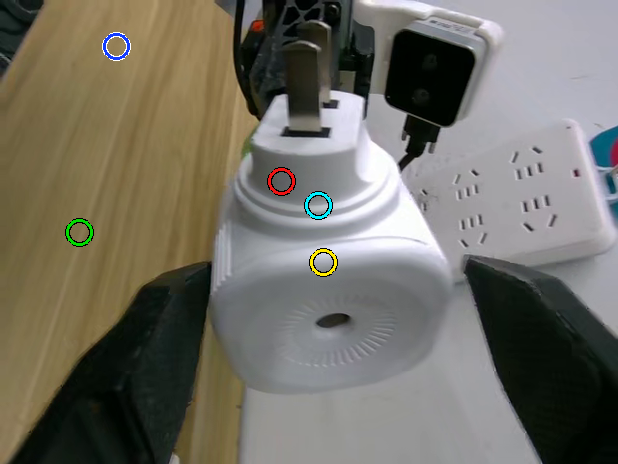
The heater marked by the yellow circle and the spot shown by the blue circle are 47.4 cm apart.
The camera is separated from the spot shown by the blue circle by 43.2 cm.
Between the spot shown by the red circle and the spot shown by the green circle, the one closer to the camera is the spot shown by the red circle.
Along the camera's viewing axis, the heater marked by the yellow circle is 7.7 cm out.
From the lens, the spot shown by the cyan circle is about 7.8 cm away.
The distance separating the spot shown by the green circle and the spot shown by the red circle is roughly 31.9 cm.
